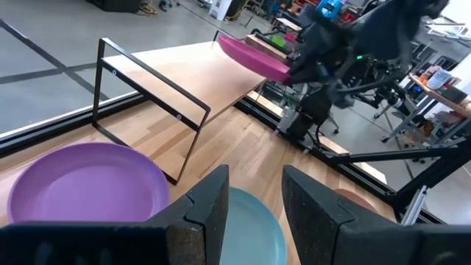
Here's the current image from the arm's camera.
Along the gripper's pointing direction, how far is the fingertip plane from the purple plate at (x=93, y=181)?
0.224 meters.
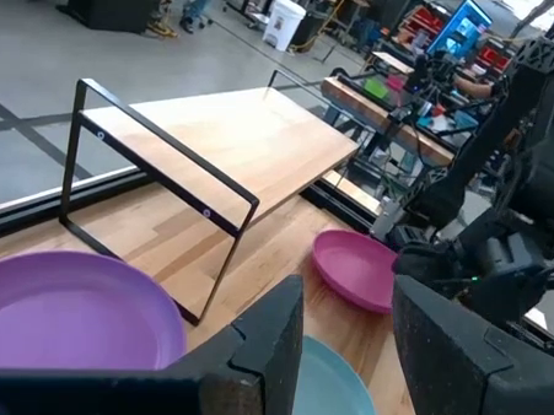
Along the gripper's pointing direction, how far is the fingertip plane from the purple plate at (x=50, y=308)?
0.218 meters.
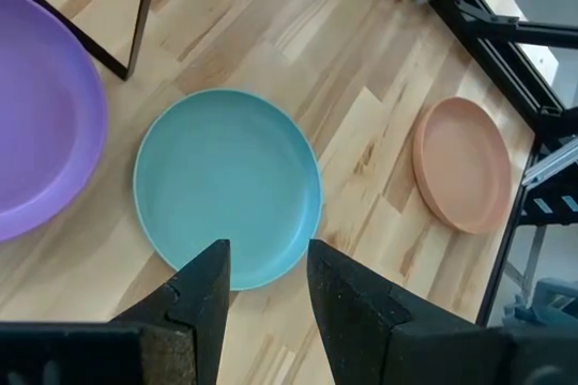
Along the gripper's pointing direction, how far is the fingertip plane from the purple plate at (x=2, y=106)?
0.175 meters.
